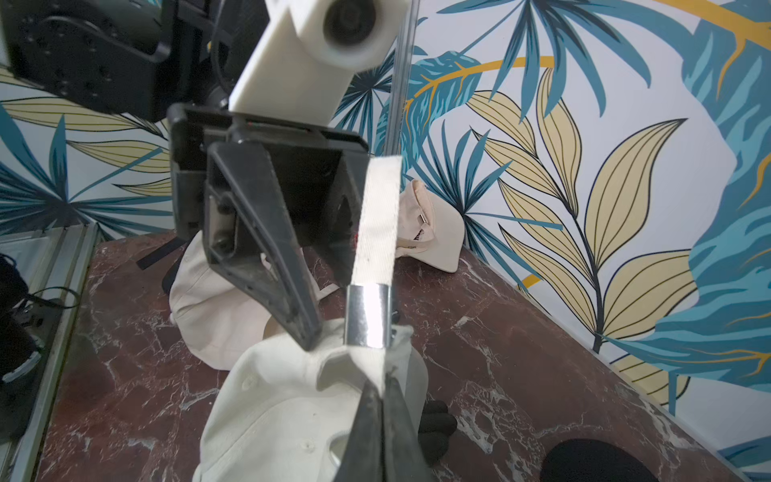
Question: To pick up the shiny buckle, how wide is it across (cm)?
Answer: 1.6 centimetres

